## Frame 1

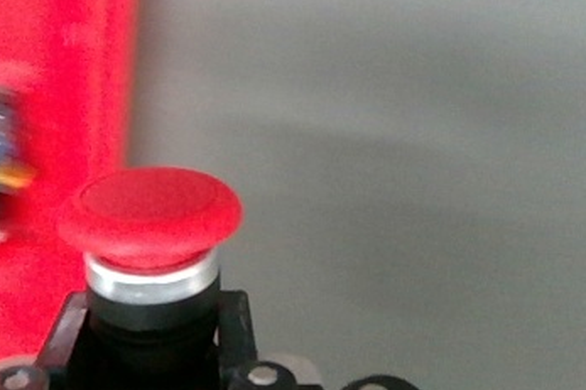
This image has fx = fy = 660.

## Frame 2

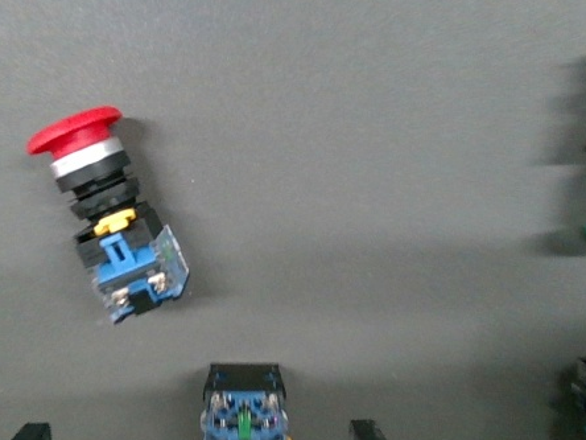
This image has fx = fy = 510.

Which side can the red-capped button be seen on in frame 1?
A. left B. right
A
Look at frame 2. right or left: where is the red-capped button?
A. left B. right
A
